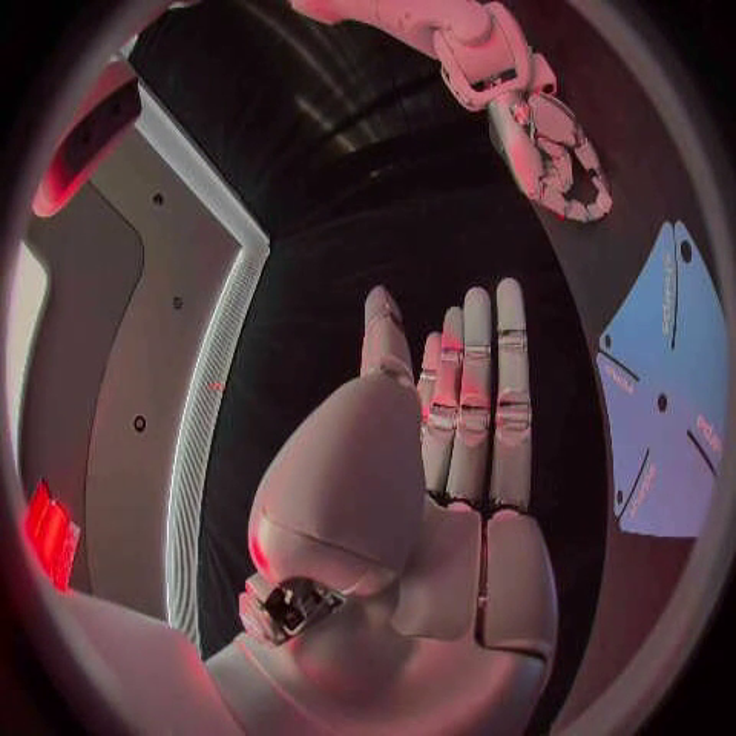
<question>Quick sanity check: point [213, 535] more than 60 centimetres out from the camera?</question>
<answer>yes</answer>
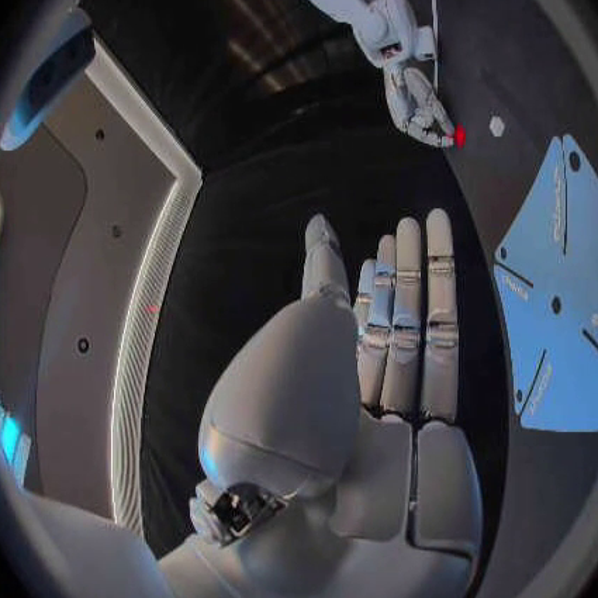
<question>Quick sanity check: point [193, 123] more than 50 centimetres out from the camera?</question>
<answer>yes</answer>
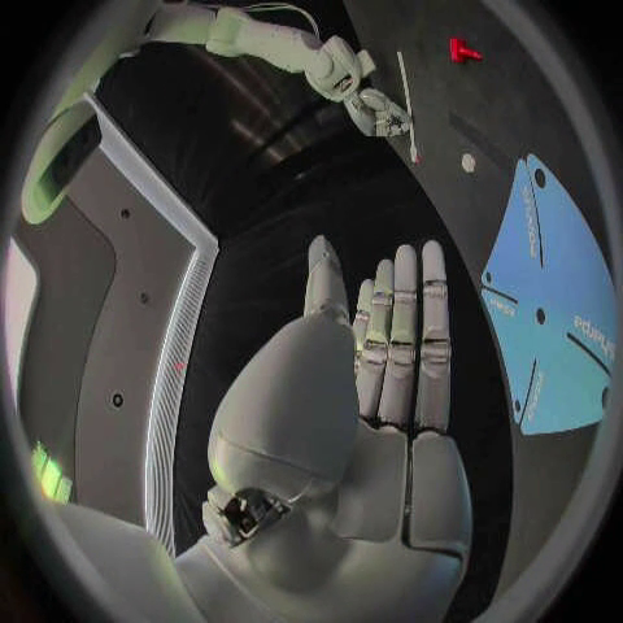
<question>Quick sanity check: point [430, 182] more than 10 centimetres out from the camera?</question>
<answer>yes</answer>
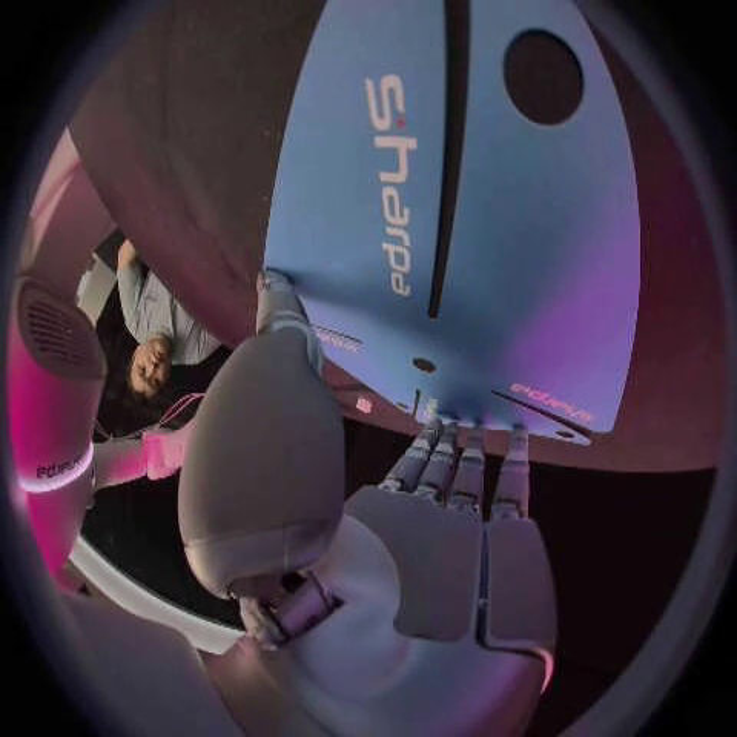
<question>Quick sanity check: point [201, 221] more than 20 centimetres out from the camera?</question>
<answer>no</answer>
